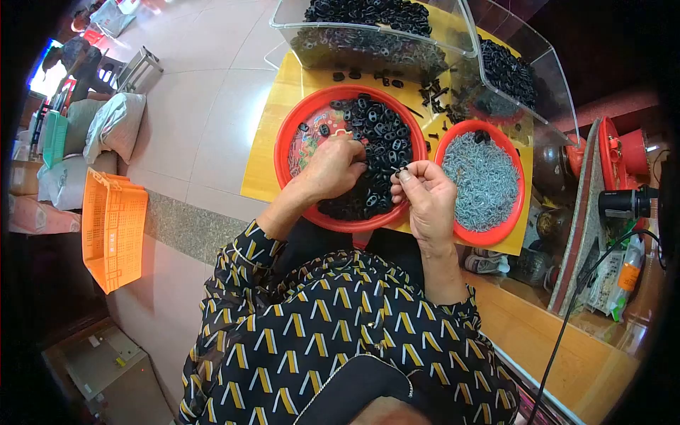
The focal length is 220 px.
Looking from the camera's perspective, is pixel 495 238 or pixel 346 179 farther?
pixel 495 238

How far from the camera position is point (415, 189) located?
24.1 centimetres

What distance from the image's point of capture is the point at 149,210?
87.3cm

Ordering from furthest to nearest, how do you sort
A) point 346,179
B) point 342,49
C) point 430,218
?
point 342,49 > point 346,179 > point 430,218

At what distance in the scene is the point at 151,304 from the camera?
34.03 inches

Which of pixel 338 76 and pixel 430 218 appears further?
pixel 338 76

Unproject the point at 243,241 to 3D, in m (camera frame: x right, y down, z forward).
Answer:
(-0.135, 0.041, 0.271)

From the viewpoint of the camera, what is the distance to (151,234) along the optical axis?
878mm

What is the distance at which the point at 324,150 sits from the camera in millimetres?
274

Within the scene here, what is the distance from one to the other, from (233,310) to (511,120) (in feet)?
2.001

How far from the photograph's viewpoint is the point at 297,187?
10.39 inches

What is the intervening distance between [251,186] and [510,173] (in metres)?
0.499

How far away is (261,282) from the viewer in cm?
30.0

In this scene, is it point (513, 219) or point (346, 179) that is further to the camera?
point (513, 219)

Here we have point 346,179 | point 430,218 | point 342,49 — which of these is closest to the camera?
point 430,218

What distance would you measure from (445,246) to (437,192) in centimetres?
6.7

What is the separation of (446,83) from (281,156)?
1.146ft

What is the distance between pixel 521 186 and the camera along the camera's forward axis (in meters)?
0.344

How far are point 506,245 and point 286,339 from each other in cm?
44.6

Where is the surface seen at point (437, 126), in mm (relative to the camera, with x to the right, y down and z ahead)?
(171, -153, 351)

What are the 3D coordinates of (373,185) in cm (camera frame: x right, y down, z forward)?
(4.5, -3.8, 33.1)

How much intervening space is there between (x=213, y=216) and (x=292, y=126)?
0.751 metres

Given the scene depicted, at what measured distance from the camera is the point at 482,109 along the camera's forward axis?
13.46 inches
